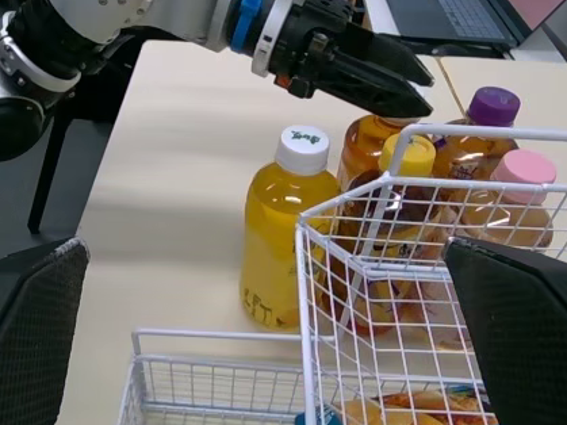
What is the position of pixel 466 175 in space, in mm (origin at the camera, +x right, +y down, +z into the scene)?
(118, -24, 357)

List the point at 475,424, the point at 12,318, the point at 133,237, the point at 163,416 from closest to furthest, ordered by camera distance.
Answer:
the point at 12,318, the point at 475,424, the point at 163,416, the point at 133,237

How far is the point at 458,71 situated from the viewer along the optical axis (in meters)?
0.686

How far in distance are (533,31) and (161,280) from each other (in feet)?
2.975

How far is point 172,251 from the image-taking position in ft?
1.404

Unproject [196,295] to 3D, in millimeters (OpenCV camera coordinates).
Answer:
(-67, 64, 400)

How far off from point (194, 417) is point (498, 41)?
0.938 metres

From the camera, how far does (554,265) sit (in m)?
0.081

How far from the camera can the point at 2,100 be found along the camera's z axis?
0.344 m

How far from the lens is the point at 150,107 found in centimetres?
56.9

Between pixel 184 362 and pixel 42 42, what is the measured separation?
0.738 feet

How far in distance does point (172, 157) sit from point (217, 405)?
10.13 inches

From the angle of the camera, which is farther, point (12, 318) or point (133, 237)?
point (133, 237)

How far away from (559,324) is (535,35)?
113.2cm

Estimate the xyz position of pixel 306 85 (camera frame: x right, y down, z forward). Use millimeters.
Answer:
(14, -79, 333)

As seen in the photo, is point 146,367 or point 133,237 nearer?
point 146,367

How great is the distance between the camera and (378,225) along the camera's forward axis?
0.231 meters

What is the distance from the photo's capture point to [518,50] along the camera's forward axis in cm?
102.4

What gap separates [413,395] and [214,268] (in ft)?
0.619

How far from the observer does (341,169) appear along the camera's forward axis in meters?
0.382

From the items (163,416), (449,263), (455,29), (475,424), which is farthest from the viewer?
(455,29)

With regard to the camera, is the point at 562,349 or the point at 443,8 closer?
the point at 562,349

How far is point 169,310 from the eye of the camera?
1.270 feet
